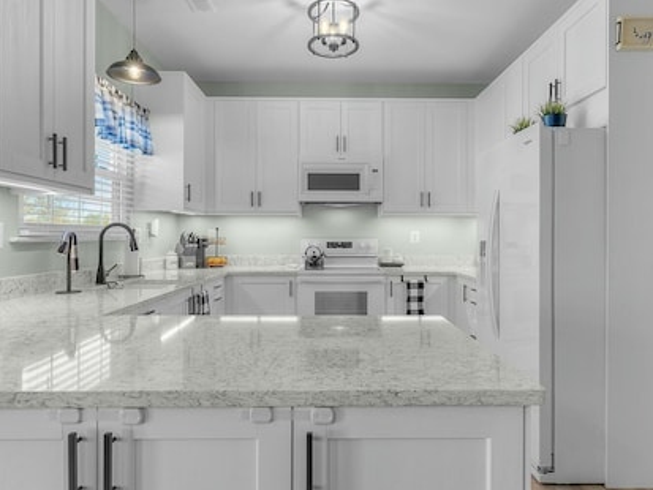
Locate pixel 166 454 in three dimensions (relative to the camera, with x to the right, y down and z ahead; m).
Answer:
(-0.31, 0.40, 0.95)

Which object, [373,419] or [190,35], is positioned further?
[190,35]

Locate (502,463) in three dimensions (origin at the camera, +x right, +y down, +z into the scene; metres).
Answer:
(0.34, 0.43, 0.94)

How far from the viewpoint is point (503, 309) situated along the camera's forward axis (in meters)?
2.69

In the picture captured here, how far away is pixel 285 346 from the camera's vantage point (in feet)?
4.12

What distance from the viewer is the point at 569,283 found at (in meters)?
2.35

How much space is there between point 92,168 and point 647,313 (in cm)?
270

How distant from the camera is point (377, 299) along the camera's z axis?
4.08m

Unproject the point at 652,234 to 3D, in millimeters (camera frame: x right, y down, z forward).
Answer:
(1566, -50, 2300)

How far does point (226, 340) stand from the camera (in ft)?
4.38

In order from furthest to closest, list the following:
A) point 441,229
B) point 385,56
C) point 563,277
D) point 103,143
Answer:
point 441,229
point 385,56
point 103,143
point 563,277

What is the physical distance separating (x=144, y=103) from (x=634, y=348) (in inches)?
140

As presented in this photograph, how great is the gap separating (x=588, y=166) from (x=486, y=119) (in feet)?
6.04

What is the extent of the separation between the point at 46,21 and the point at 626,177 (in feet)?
8.49

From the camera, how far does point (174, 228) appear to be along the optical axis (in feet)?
14.5

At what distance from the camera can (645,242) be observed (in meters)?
2.30

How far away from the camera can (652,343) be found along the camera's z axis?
2.30 meters

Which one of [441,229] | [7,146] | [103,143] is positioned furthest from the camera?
[441,229]

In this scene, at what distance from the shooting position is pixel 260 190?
441 centimetres

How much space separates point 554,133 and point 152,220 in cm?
299

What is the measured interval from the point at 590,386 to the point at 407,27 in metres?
2.56

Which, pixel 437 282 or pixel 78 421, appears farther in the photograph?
pixel 437 282

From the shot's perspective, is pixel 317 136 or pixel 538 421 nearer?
pixel 538 421
